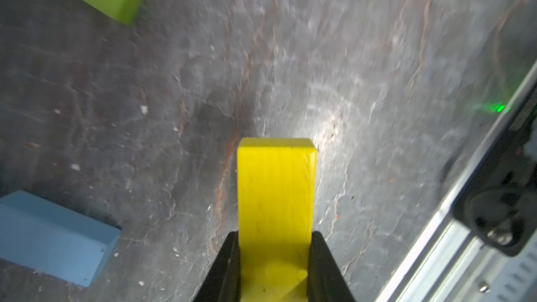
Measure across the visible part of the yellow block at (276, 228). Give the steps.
True span ~ 2.9 cm
Opposite edges: (238, 228), (311, 228)
Span in pixels = 311 - 238 = 73 px
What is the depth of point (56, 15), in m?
0.11
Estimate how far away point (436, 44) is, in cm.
14.3
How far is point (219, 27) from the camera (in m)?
0.12
